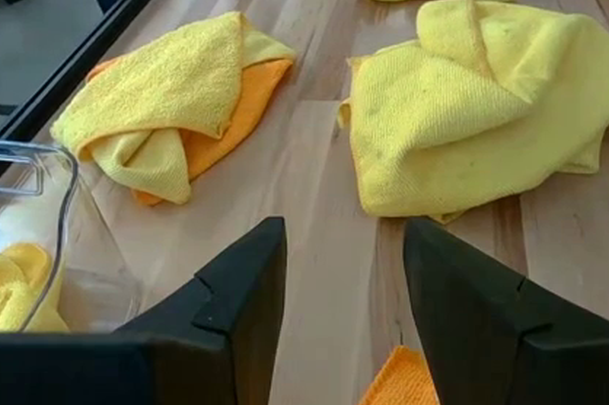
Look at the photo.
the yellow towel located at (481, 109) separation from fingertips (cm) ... 18.3
